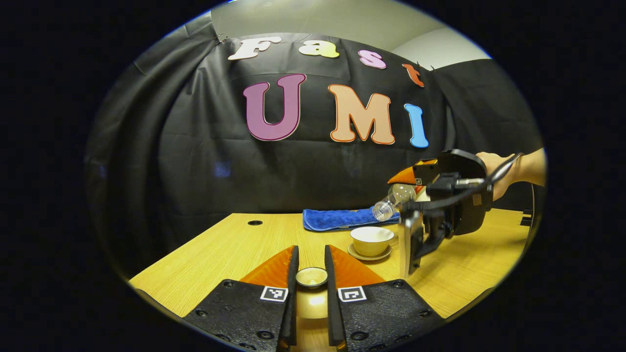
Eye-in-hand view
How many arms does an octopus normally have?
Eight arms

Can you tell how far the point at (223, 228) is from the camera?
411 mm

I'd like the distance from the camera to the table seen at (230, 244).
301 mm

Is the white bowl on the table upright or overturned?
Upright

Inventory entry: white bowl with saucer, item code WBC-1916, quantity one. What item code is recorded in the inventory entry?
WBC-1916

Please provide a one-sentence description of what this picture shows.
A fisheye view shows a gripper with orange fingers above a wooden table bearing a white bowl and a blue cloth, while a second hand-held gripper holds a transparent object in front of a black curtain with colourful letters.

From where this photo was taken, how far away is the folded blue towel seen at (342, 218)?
444 mm

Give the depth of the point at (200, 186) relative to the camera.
522 mm

